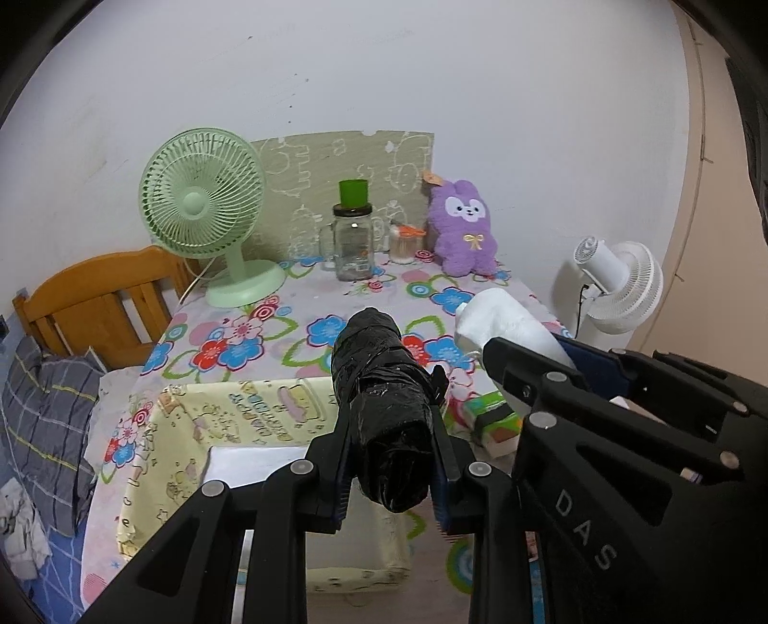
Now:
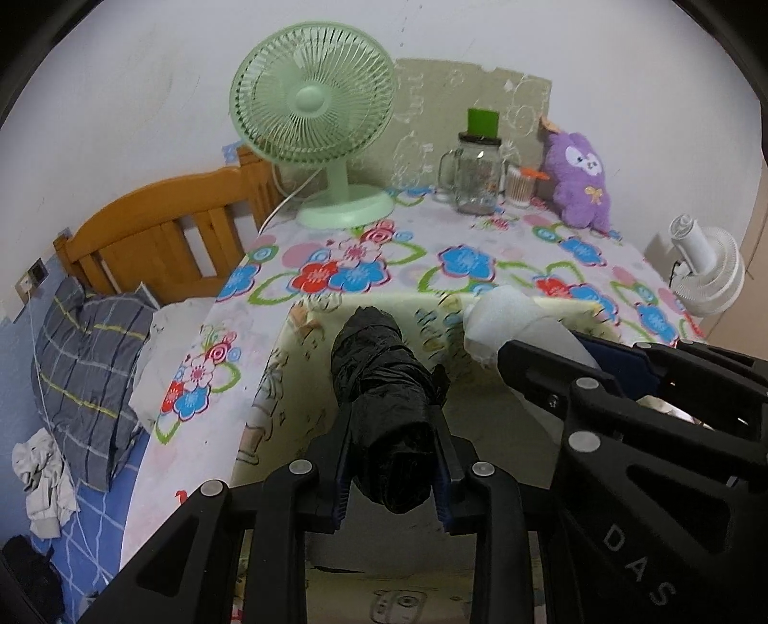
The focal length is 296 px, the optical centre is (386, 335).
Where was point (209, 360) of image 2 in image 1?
[135, 423]
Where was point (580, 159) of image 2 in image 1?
[459, 208]
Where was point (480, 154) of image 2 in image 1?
[354, 224]
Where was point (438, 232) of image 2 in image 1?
[314, 303]
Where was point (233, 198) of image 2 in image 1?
[157, 275]
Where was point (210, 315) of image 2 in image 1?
[136, 386]
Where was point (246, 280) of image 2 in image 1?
[162, 357]
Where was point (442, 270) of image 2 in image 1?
[306, 342]
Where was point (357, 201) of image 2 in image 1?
[252, 278]
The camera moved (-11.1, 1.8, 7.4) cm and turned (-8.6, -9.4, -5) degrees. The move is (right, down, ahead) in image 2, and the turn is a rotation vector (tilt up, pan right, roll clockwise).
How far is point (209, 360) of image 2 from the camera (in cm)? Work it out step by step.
In image 1: (135, 423)
Lens distortion: too large to triangulate
Estimated depth ≈ 26.3 cm
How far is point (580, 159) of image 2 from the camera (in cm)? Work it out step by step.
In image 1: (459, 208)
Lens distortion: too large to triangulate
Estimated depth ≈ 39.8 cm
